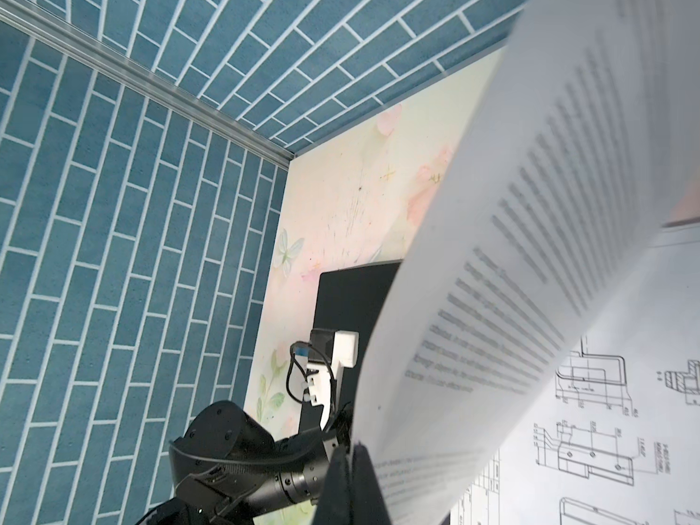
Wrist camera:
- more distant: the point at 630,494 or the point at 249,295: the point at 249,295
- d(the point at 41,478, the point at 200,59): 27 inches
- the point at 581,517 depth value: 9 inches
